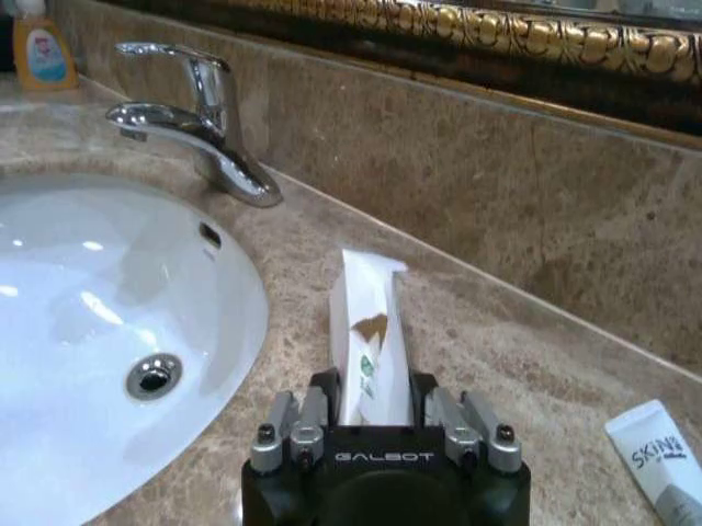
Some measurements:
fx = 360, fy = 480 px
Find the distance between the surface at <579, 174> and the camera. Tell me briefly.
=> Estimated at 291mm.
How much more distant than the surface at <488, 289> is the surface at <237, 133>? Tell me briefly.
=> It's 85mm deeper.
Need to know the nearer one: the surface at <387, 39> or the surface at <659, 111>. Tell me briefly.
=> the surface at <659, 111>
